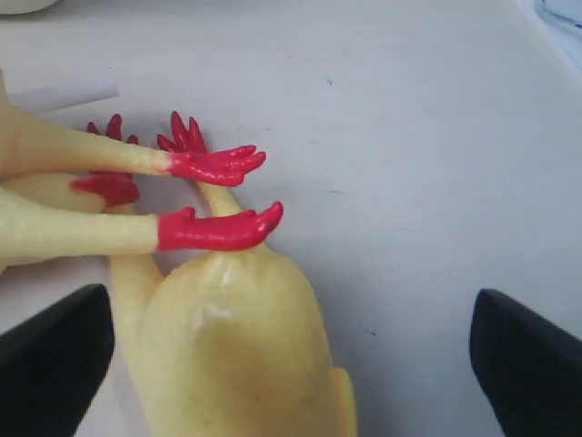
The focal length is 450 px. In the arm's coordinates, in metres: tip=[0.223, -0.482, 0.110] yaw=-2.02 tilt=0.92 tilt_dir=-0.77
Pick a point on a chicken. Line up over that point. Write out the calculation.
Chicken: at (223, 337)
Spot straight below the gripper: (236, 351)
Gap right in the picture ≈ -0.006 m
Gap up in the picture ≈ 0.005 m
Picture right, in the arm's axes = (cos(yaw), sin(yaw)) = (cos(-2.02), sin(-2.02)) = (-0.434, -0.901)
Picture up, in the arm's axes = (-sin(yaw), cos(yaw)) = (0.901, -0.434)
Move = gap right × picture right + gap up × picture up = -0.006 × (-0.434, -0.901) + 0.005 × (0.901, -0.434) = (0.007, 0.003) m
Target = tip + move = (0.223, -0.482) + (0.007, 0.003) = (0.230, -0.479) m
Distance to move = √(0.007² + 0.003²) = 0.008 m
Lined up already (within 0.02 m)? 0.008 < 0.02, so yes
